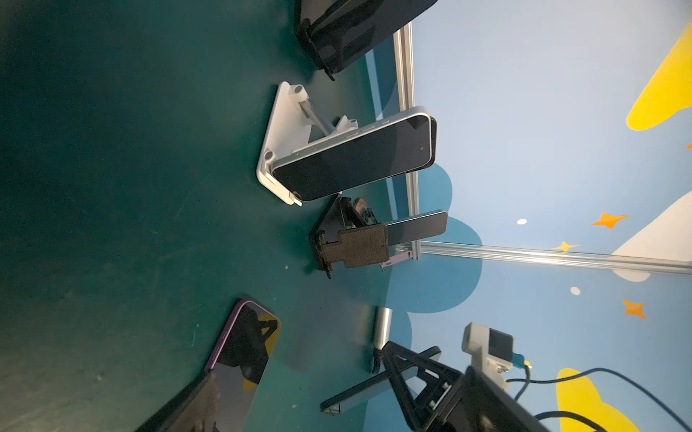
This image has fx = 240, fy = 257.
For alignment with the phone near (366, 155), the direction of travel is right.
Along where the gripper points, the separation between its tips and the phone near (366, 155) is 7 in.
For the fingers to line up with the white folding stand near (294, 117), the hand should shift 2 in to the left.
Looking through the wrist camera, the vertical separation between the gripper's forward line and the phone near (366, 155) is 2 in up.
The distance from the camera to the white folding stand near (294, 117) comes out to 10 in.
